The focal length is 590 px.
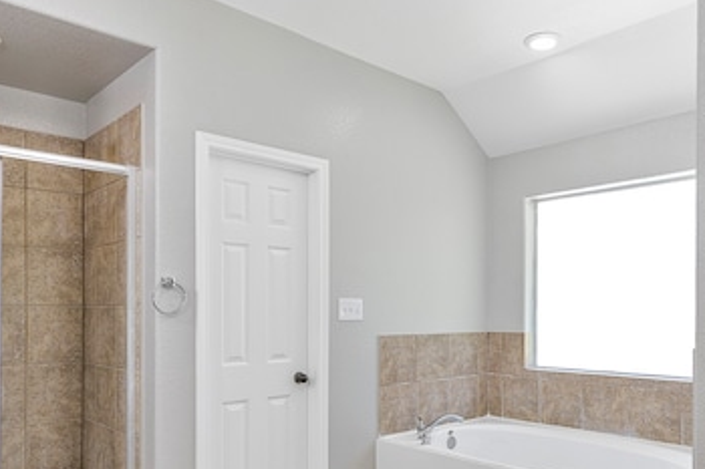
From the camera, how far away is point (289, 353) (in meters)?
3.09

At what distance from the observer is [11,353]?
292 centimetres

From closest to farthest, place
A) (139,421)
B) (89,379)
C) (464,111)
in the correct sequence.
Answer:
(139,421), (89,379), (464,111)

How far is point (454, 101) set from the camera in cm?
391

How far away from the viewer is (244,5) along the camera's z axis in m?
2.94

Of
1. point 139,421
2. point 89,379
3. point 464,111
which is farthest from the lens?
point 464,111

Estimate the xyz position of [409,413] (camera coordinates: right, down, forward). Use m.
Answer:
(0.35, 1.08, 3.44)

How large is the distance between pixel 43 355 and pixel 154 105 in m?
1.42

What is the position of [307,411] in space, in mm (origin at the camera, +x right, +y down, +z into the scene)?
(-235, 948, 3102)

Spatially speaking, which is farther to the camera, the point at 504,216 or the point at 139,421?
the point at 504,216

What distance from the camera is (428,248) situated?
369 centimetres

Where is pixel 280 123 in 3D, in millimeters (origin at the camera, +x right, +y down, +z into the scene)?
(-337, -532, 3086)

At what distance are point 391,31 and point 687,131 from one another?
1.69 m

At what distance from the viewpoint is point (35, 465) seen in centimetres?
301

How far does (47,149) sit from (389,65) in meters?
1.87

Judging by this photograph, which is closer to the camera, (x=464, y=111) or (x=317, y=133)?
(x=317, y=133)

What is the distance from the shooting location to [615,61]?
3.09 m

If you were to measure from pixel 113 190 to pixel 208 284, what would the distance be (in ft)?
2.18

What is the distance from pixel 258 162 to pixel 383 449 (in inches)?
66.4

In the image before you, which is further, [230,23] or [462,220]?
[462,220]

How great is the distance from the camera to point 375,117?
3.50m

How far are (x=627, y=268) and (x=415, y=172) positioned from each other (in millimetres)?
1415

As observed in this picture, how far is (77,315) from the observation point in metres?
3.24
